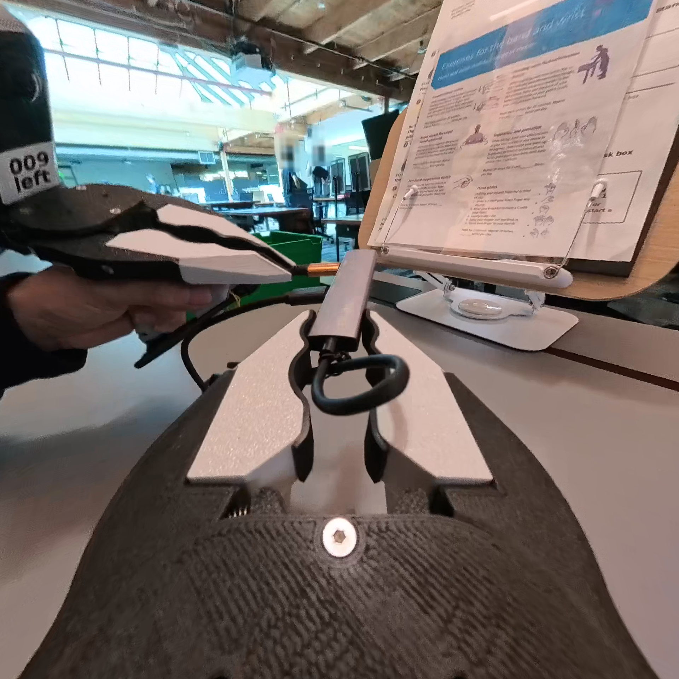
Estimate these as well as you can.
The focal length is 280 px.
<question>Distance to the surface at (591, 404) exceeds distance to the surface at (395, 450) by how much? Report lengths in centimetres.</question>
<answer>18.6</answer>
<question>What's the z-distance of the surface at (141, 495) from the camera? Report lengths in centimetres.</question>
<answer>5.9</answer>
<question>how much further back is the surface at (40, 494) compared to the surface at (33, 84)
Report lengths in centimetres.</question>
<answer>5.4</answer>
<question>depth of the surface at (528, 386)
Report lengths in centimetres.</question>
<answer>28.2</answer>
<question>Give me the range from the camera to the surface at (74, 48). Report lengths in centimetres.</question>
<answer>415.3</answer>
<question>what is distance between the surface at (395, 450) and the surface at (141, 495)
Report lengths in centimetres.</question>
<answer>5.6</answer>
